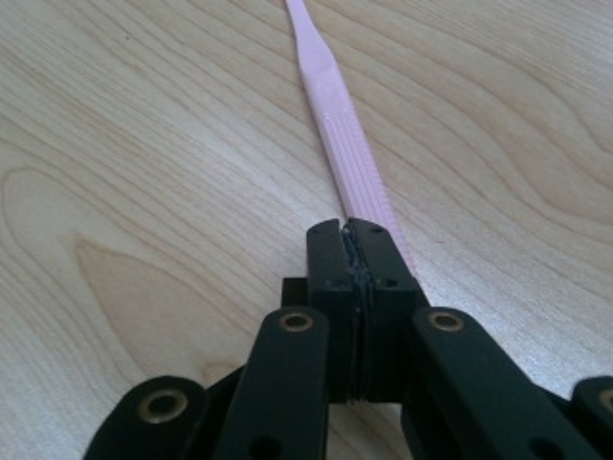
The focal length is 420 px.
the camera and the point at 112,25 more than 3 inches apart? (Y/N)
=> Y
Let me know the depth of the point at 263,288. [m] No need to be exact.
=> ~0.12 metres
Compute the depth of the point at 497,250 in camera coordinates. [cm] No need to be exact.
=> ~11 centimetres
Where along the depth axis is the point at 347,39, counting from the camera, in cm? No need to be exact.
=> ~15 centimetres
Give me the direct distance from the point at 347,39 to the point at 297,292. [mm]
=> ~103 millimetres
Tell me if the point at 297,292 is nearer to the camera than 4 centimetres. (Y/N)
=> N
